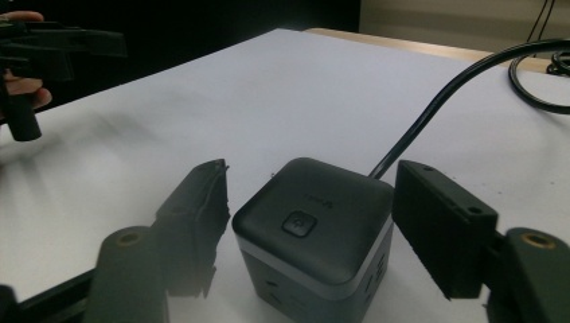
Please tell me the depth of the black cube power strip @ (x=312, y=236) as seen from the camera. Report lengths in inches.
4.6
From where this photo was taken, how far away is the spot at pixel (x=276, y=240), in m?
0.117
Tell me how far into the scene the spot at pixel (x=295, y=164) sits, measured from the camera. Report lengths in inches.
6.1
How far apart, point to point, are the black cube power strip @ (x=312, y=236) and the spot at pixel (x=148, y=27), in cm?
78.7
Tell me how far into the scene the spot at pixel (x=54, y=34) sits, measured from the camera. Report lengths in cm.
27.4
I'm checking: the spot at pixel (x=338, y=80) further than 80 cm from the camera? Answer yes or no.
no
